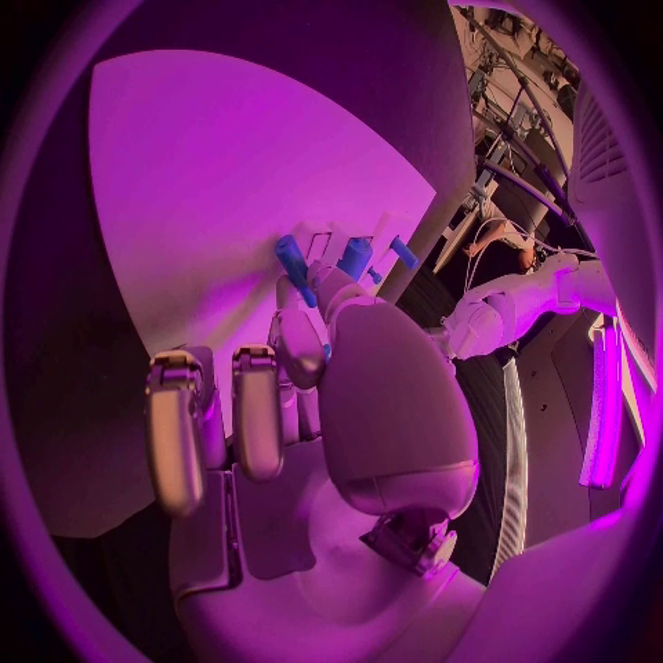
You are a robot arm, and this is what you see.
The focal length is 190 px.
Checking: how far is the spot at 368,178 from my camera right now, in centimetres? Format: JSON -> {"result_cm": 13.2}
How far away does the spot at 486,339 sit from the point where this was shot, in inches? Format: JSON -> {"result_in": 11.0}
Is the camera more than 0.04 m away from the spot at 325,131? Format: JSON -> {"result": true}
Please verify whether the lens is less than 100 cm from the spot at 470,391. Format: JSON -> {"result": false}
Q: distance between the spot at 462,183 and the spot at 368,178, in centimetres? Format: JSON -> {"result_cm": 41.0}
